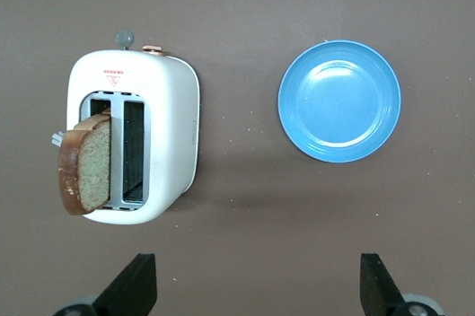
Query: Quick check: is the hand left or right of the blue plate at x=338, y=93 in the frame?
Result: left
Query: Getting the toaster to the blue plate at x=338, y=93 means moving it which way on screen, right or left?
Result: right
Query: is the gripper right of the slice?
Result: yes
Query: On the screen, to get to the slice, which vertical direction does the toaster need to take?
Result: down
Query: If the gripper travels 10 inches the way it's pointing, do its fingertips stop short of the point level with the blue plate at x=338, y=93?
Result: yes
